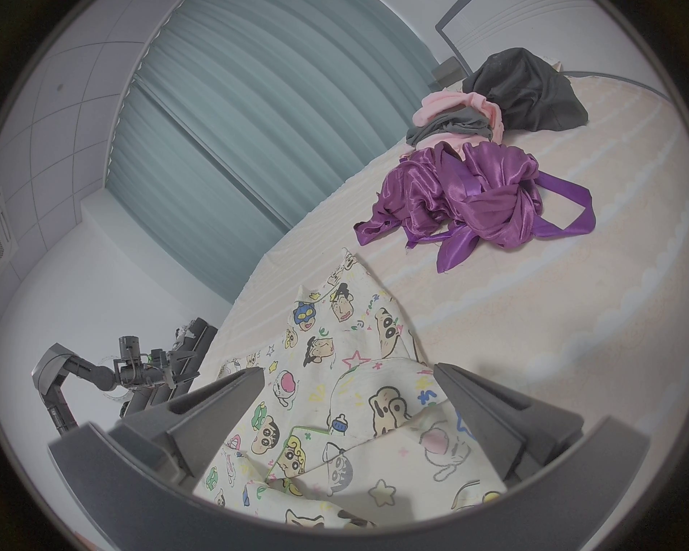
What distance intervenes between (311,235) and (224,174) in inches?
51.16

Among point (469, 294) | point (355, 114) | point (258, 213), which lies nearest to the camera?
point (469, 294)

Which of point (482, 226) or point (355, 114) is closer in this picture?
point (482, 226)

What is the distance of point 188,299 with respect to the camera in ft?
6.400

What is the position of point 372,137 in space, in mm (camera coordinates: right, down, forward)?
(203, -979, 1139)

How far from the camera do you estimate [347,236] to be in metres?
0.450

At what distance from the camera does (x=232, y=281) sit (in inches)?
83.59

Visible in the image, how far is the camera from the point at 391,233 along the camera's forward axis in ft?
1.038

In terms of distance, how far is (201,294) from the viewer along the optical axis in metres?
2.118

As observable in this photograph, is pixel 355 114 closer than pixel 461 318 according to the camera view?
No

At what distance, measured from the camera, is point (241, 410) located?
0.066 meters

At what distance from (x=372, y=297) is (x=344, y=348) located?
0.221ft

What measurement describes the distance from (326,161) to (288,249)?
32.92 inches

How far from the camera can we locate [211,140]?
1129 millimetres

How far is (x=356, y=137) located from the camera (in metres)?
1.147

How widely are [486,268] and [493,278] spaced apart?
0.014 meters

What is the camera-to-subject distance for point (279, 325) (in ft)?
1.277

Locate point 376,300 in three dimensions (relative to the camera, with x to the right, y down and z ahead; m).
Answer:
(0.036, 0.028, 0.210)

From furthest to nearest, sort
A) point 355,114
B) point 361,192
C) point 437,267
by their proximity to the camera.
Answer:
1. point 355,114
2. point 361,192
3. point 437,267

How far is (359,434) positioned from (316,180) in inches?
60.35

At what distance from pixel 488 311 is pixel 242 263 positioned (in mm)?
2193

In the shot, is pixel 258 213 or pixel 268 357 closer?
pixel 268 357

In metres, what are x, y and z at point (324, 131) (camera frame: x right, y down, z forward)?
(-0.145, -1.030, 1.129)
